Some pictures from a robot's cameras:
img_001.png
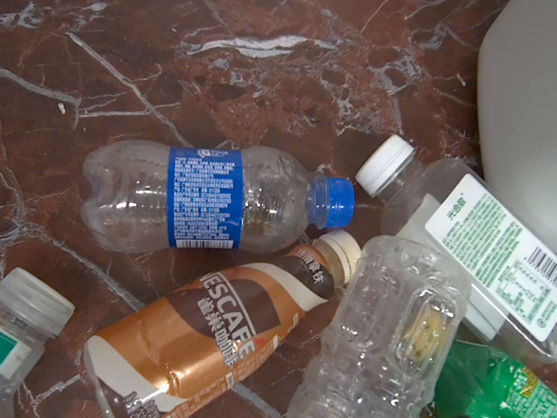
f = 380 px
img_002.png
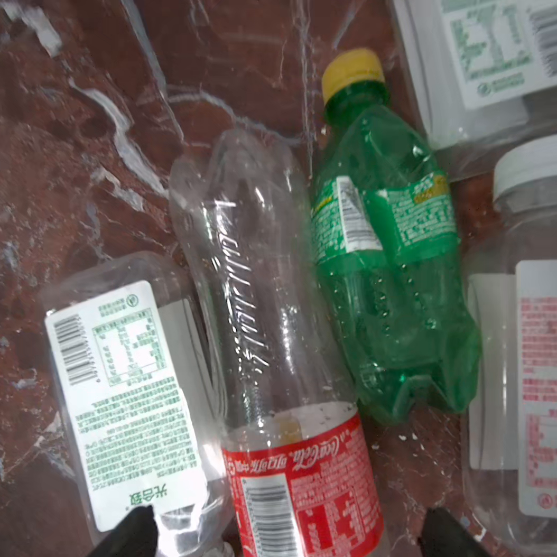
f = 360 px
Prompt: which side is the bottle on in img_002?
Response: Right

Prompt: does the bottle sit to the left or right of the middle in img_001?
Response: Left

